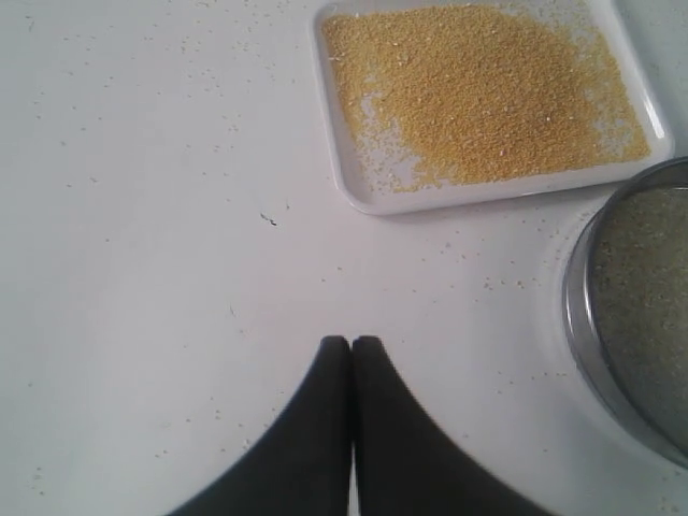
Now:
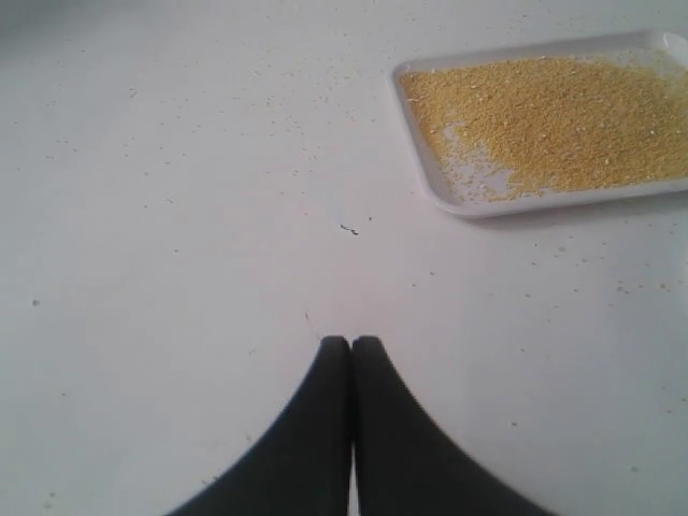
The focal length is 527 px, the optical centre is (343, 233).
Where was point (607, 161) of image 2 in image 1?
[502, 152]
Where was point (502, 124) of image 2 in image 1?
[416, 100]
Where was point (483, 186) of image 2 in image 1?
[391, 175]
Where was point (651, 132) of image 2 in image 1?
[547, 119]
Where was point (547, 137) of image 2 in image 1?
[455, 119]
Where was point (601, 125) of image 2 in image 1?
[505, 107]
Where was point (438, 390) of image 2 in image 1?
hidden
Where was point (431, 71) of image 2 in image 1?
[355, 15]
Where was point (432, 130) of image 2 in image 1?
[350, 102]
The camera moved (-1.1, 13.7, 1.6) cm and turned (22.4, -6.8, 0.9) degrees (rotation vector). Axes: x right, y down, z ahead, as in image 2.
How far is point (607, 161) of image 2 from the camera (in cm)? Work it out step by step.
In image 1: (502, 152)
Lens distortion: small
With the camera's turn undone = (502, 152) rotated by (-22.4, 6.8, -0.9) degrees = (577, 359)
Shift in y = 359 − 161 = 198 px
Pixels from centre = 359 − 233 = 126 px
Depth = (focal length × move down − pixels from centre × move ahead) ÷ shift = (527 × 13.7 − 126 × 1.6) ÷ 198 = (7219.9 − 201.6) ÷ 198 = 7018.3 ÷ 198 = 35.4 cm
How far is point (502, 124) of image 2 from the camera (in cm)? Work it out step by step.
In image 1: (416, 100)
Lens distortion: small
With the camera's turn undone = (416, 100) rotated by (-22.4, 6.8, -0.9) degrees = (479, 307)
Shift in y = 307 − 124 = 183 px
Pixels from centre = 307 − 233 = 74 px
Depth = (focal length × move down − pixels from centre × move ahead) ÷ shift = (527 × 13.7 − 74 × 1.6) ÷ 183 = (7219.9 − 118.4) ÷ 183 = 7101.5 ÷ 183 = 38.8 cm
